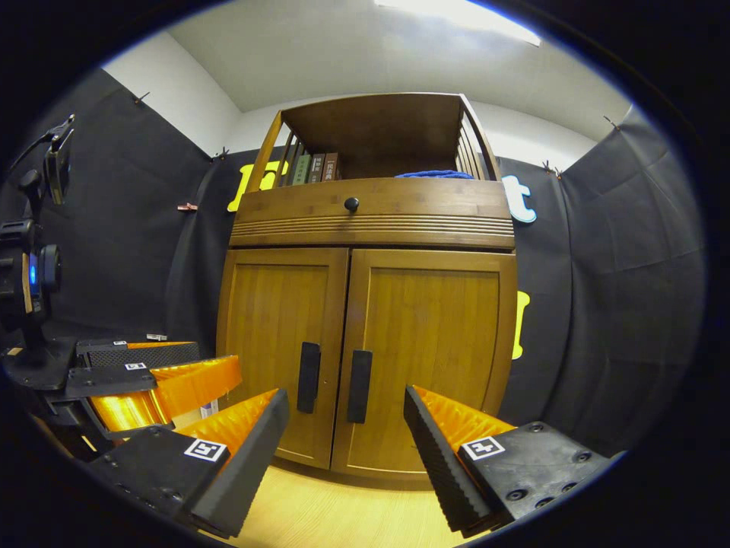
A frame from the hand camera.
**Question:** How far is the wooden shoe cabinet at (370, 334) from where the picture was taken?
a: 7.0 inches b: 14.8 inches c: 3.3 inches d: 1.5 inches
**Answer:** b

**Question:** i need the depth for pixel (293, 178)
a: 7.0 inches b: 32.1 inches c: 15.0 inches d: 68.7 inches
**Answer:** b

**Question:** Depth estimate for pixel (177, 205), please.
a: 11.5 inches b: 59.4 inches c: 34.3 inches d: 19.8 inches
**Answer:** c

